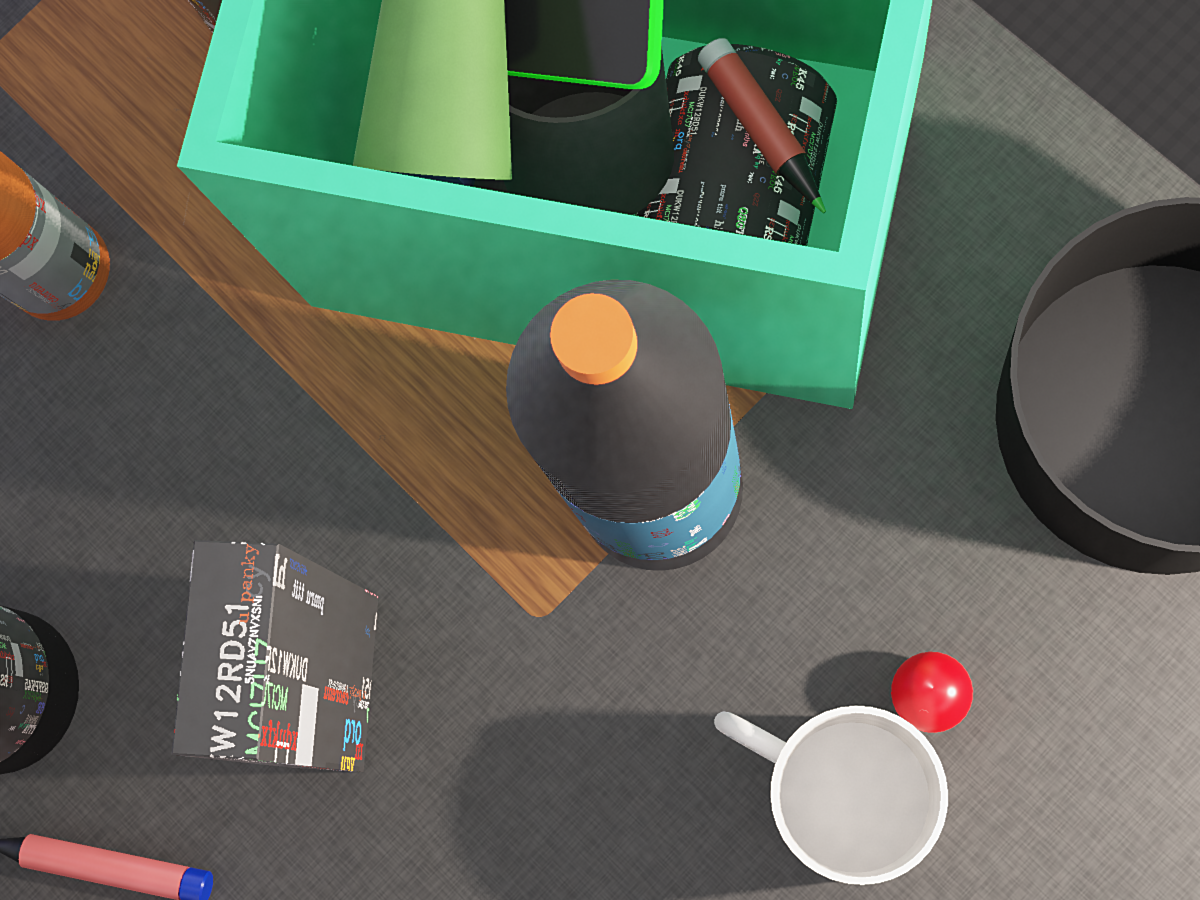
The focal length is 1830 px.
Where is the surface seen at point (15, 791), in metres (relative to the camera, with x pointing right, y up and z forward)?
(-0.310, -0.181, 0.968)

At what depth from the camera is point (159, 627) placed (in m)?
0.98

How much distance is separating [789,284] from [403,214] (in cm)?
16.8

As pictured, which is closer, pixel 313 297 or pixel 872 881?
pixel 872 881

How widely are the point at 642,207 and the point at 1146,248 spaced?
10.17 inches

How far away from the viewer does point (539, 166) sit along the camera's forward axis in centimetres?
85.7

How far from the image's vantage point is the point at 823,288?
29.73 inches

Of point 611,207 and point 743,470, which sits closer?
point 611,207

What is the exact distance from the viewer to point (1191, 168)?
1933 millimetres

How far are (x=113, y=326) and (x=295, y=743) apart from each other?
12.15 inches

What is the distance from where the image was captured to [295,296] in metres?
1.00

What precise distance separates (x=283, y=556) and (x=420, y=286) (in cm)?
17.7

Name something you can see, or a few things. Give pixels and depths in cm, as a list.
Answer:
- marker (759,118): 88.0 cm
- box (274,660): 78.4 cm

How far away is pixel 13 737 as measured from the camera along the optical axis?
91.5 centimetres

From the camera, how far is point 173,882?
0.93 m

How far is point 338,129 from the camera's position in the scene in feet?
3.11

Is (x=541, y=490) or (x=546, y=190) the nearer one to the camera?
(x=546, y=190)

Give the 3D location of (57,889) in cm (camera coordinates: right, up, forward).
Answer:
(-28.3, -23.0, 95.5)
